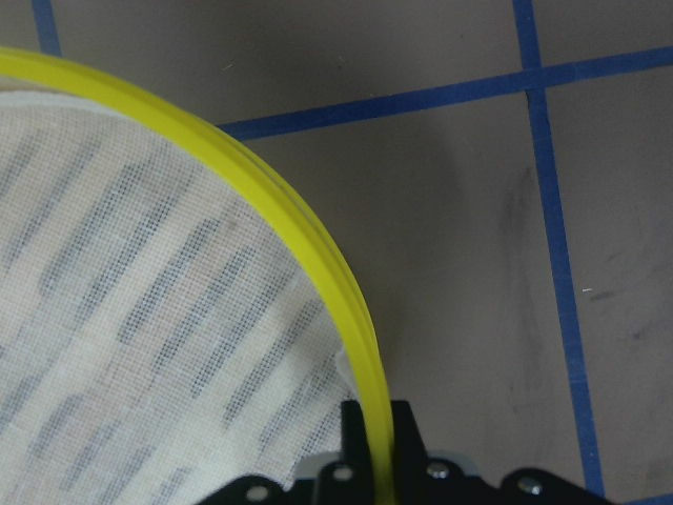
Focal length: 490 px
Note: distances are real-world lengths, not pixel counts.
d(the spot at (157,298), the spot at (203,143)) - 0.07 m
the spot at (327,350)/the spot at (203,143) farther from lens - the spot at (327,350)
spatial distance the spot at (524,119) to the spot at (327,350) - 0.17 m
the spot at (524,119) depth estimate - 0.25 m
depth to the spot at (390,392) - 0.26 m
the spot at (305,58) camera range - 0.25 m
